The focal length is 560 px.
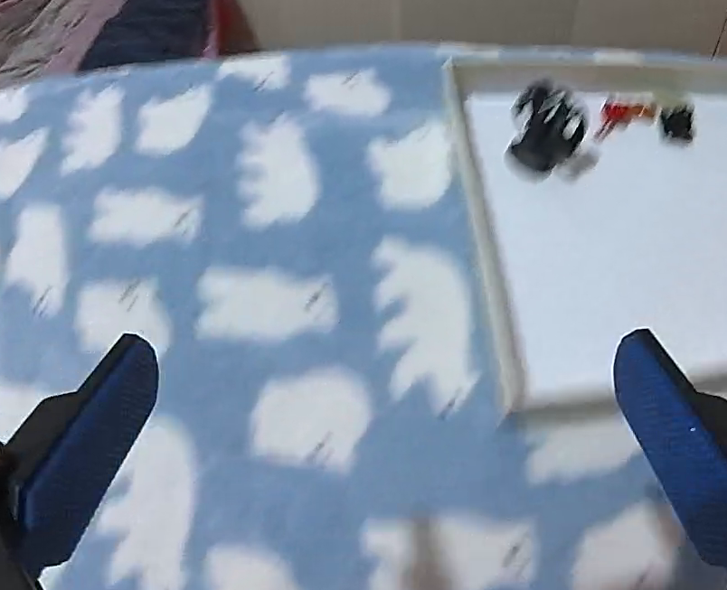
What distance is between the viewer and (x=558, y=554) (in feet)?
0.758

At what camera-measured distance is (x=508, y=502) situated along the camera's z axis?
0.246 meters

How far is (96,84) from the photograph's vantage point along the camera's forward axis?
0.399m

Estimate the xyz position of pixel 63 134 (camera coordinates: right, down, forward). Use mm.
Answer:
(-232, -113, 372)

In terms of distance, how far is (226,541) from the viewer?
23.9 cm

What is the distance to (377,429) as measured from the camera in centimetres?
26.8

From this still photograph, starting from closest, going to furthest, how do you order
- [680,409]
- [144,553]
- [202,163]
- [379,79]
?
[680,409]
[144,553]
[202,163]
[379,79]

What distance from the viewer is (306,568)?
23.3 cm

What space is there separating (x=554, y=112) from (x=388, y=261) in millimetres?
137

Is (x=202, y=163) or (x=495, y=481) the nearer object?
(x=495, y=481)

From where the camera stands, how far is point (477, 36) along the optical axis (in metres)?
1.121

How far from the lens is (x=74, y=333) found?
0.292 metres

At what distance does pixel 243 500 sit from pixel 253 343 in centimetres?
8.3

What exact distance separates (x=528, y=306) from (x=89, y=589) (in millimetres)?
273

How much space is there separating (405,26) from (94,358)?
104.9 cm

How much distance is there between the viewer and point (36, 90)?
403mm

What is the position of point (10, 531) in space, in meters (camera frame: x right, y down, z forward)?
(-0.048, 0.035, 0.061)

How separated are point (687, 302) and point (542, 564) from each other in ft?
0.565

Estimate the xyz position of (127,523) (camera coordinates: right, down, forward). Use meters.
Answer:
(-0.113, 0.116, 0.241)

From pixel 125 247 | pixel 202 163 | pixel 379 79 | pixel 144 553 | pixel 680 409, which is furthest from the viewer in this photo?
pixel 379 79

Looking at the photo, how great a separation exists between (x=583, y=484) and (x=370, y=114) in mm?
275

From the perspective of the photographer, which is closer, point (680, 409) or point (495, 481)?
point (680, 409)

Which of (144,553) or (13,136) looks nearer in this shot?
(144,553)
